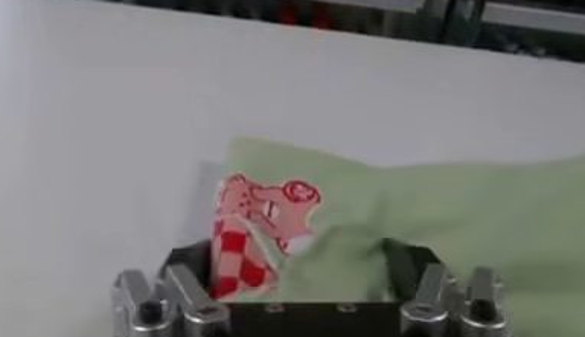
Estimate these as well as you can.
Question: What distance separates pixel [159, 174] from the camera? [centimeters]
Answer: It's 28.3 cm away.

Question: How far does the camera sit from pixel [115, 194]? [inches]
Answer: Pixel [115, 194] sits about 10.3 in away.

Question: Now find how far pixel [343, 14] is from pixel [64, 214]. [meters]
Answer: approx 1.105 m

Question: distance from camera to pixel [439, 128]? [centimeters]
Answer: Estimated at 38.1 cm.

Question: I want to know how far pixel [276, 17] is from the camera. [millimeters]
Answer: Maybe 1175 mm.

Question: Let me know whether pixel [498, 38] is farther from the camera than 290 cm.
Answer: No.

